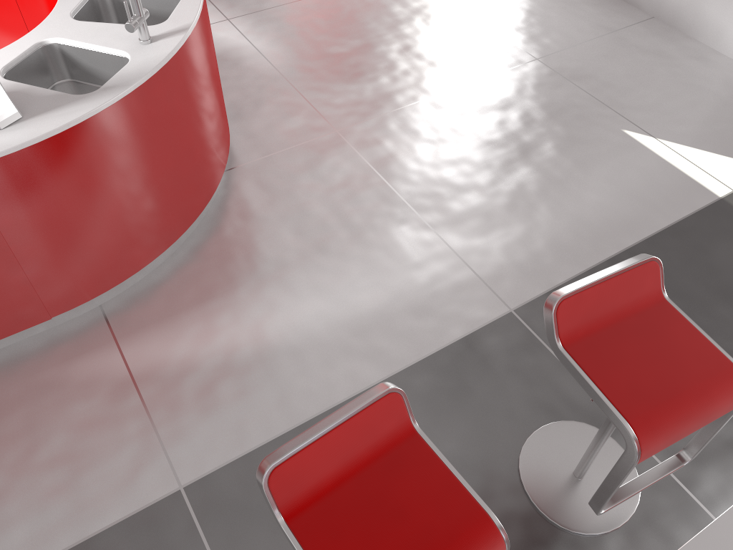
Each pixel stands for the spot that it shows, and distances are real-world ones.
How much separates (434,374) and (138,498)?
1168mm

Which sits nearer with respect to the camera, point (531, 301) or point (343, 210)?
point (531, 301)

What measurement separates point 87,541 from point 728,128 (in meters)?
3.78

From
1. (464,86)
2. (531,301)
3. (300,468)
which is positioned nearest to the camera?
(300,468)

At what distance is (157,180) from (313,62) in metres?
1.82

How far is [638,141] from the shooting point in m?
3.55

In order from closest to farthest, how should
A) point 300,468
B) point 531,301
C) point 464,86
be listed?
point 300,468, point 531,301, point 464,86

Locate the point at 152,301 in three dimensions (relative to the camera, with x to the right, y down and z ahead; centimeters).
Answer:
(-93, 12, 275)

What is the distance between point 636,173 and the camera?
3361mm

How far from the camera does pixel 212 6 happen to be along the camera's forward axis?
454 centimetres

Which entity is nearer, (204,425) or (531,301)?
(204,425)

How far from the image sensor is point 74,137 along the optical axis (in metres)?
2.17

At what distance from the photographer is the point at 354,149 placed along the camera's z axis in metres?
3.47

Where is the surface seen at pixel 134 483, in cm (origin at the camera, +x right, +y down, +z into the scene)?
(-81, 73, 222)

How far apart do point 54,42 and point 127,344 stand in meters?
1.23

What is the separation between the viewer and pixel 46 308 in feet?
8.28

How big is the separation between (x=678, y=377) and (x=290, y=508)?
1046 millimetres

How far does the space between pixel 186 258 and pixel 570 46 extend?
115 inches

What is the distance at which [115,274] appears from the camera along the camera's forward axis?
2649 millimetres

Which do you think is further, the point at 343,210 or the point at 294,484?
the point at 343,210

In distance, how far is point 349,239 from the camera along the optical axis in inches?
119

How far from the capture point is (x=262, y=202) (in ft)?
10.4

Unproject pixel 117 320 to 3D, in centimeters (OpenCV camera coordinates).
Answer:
(-105, 19, 268)
